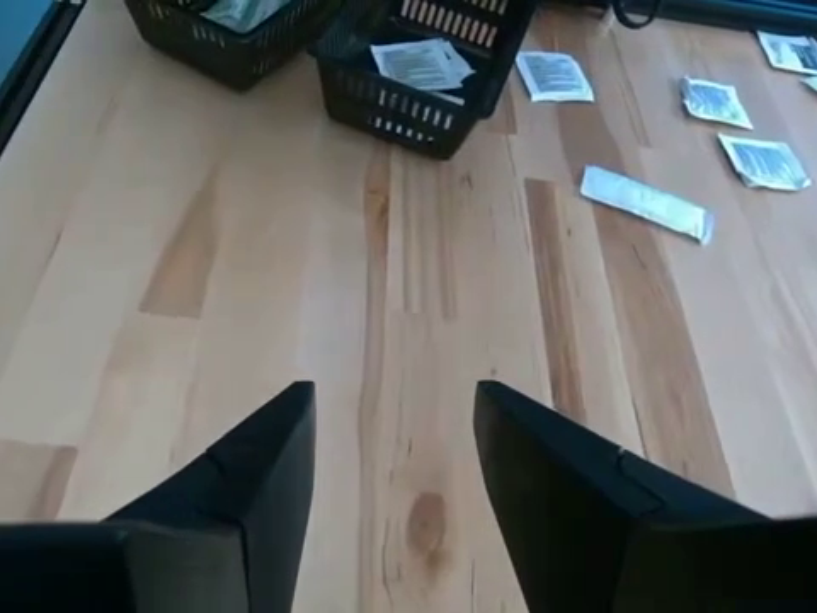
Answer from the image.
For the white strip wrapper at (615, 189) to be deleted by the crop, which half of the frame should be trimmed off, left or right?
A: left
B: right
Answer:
B: right
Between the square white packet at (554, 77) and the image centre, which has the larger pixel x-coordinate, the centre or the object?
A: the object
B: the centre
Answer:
A: the object
